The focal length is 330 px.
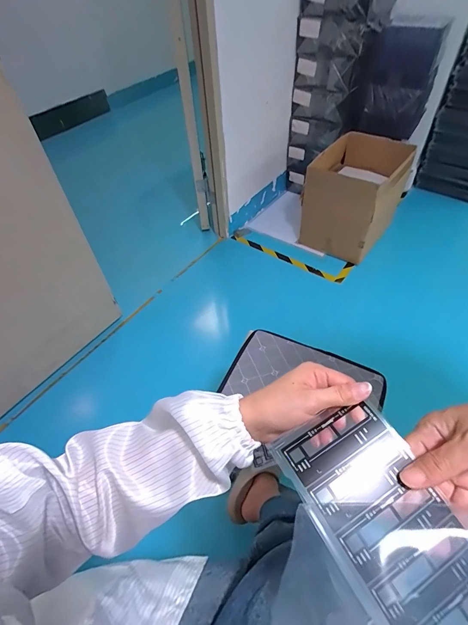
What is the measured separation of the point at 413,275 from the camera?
83.32 inches

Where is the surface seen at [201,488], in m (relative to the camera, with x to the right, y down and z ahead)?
(-0.031, 0.168, 0.319)

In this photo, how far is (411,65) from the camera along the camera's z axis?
1.455m

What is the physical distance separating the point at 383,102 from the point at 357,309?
117.0 cm

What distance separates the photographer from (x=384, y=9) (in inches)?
56.42

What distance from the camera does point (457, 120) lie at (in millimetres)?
1738

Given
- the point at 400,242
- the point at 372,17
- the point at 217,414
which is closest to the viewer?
the point at 217,414

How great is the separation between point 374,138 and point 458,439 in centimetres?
176.8

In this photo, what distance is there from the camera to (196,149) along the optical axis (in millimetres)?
1532

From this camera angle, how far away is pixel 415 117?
158.3 cm

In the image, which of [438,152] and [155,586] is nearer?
[155,586]

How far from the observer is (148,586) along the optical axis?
440 mm

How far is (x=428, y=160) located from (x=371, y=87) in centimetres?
58.7

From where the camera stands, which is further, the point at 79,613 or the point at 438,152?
the point at 438,152

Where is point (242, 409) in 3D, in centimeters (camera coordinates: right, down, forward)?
(0.8, 9.1, 31.4)

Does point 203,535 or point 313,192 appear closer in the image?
point 203,535

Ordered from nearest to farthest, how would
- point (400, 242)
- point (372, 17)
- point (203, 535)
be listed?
point (203, 535) < point (372, 17) < point (400, 242)

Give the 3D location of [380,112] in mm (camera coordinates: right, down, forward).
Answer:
(705, -959, 1603)

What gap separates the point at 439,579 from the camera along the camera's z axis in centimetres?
24.4

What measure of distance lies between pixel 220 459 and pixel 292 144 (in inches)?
76.86

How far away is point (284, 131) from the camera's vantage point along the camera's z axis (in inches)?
79.35

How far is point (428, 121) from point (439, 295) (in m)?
0.983

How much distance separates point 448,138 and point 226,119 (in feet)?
3.962
